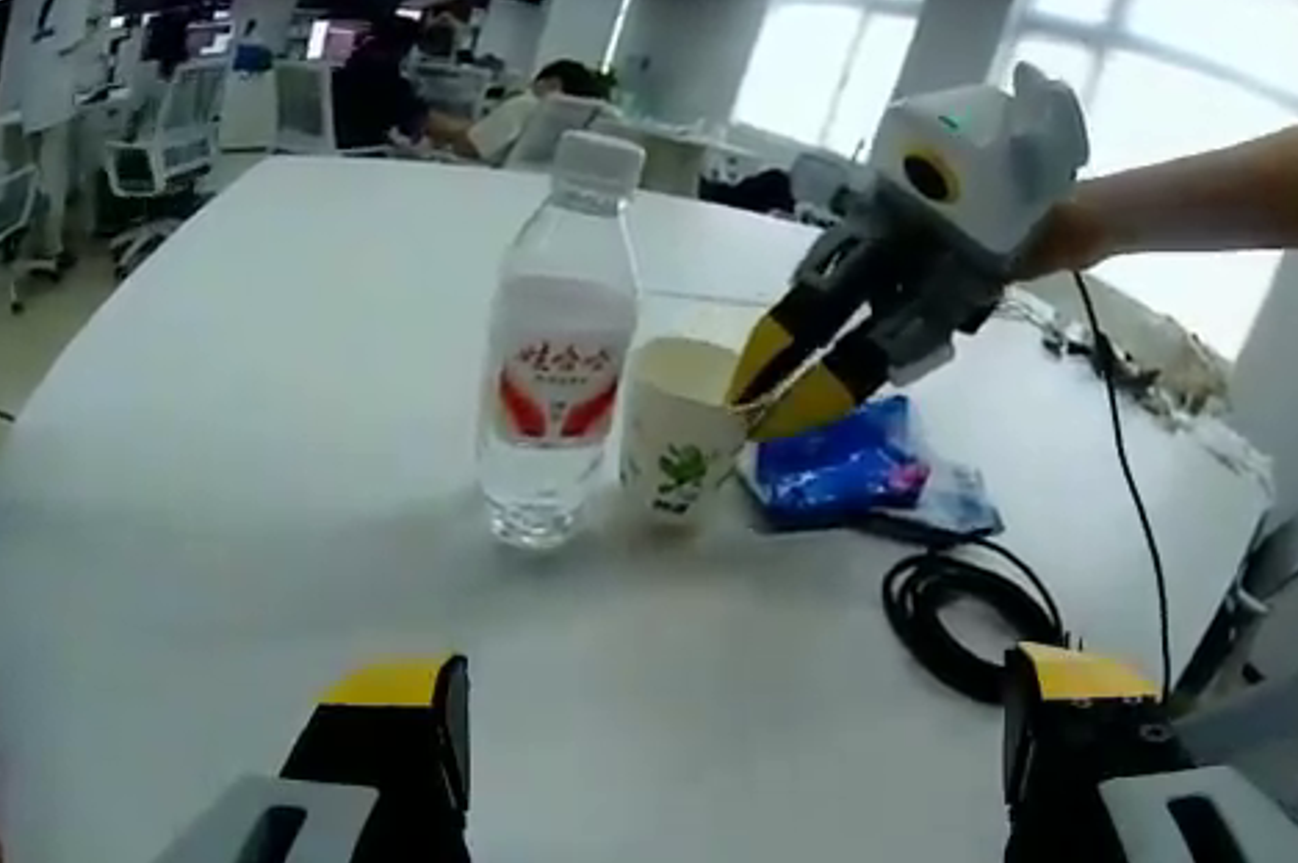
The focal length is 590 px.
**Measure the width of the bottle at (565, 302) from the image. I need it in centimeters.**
~5.3 cm.

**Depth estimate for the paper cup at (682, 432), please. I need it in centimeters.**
~26.1 cm.

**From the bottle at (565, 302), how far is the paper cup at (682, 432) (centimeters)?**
~8.7 cm.

